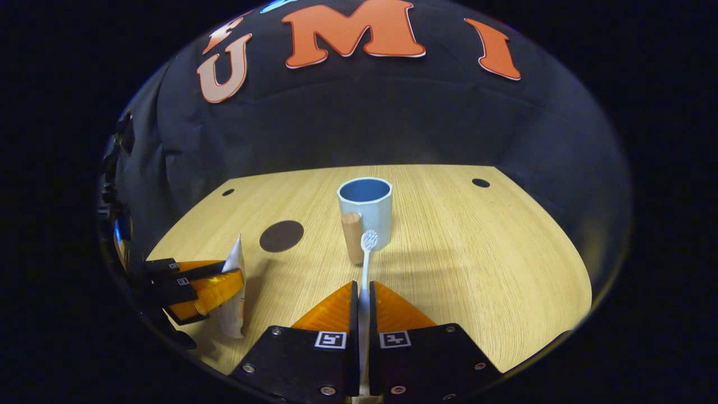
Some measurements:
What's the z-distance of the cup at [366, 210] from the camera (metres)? 0.215
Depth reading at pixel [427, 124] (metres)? 0.422
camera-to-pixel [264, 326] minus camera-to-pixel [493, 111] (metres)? -0.180
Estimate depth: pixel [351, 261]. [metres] 0.228
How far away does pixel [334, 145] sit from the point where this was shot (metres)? 0.501
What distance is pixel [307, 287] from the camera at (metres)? 0.217
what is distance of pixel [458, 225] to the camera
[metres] 0.292
